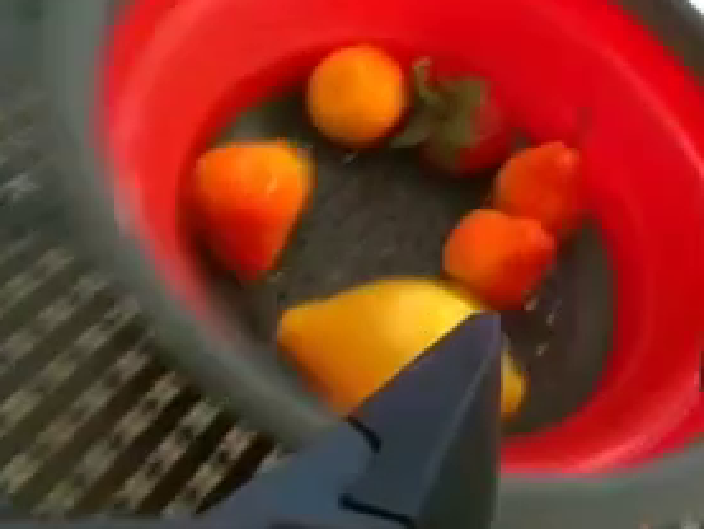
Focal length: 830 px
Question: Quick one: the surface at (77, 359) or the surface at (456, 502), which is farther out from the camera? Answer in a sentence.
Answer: Of the two, the surface at (456, 502) and the surface at (77, 359), the farther is the surface at (77, 359).

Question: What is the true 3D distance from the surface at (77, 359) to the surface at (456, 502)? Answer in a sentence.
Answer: Measured point to point, the surface at (77, 359) and the surface at (456, 502) are 17.6 cm apart.

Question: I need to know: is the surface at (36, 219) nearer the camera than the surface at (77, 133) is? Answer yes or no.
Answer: No.

